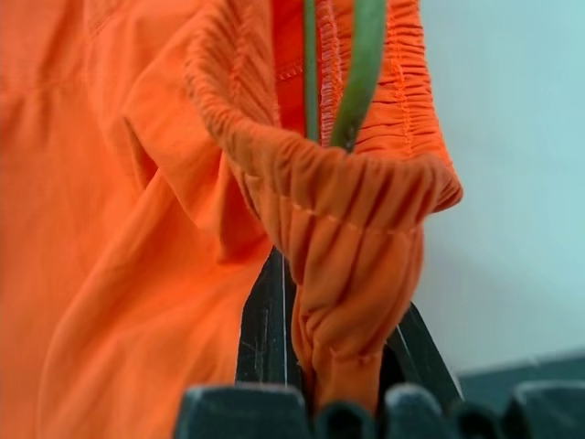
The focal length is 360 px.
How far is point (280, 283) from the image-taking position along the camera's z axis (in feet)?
0.238

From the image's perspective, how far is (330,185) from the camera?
0.061 meters

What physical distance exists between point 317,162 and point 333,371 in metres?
0.036

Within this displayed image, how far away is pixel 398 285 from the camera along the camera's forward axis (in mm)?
62

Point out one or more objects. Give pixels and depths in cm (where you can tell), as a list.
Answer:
- waistband (356, 274): 6.2 cm
- wire (362, 72)

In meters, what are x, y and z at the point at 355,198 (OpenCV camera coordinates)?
(0.011, -0.003, 0.061)

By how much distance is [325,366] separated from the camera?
0.061 m

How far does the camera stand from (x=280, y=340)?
63 millimetres

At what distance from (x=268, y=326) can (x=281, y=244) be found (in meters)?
0.015

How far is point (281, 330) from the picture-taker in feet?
0.213

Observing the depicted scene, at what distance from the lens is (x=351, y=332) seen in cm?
6.2

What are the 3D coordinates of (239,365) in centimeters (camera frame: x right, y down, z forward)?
(-0.8, 2.5, 6.2)

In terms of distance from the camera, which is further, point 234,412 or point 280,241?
point 280,241

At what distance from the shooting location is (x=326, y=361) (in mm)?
62

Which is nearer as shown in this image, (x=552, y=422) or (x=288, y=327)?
(x=552, y=422)

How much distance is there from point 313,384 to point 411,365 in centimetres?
1.7

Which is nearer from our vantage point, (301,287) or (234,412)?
(234,412)
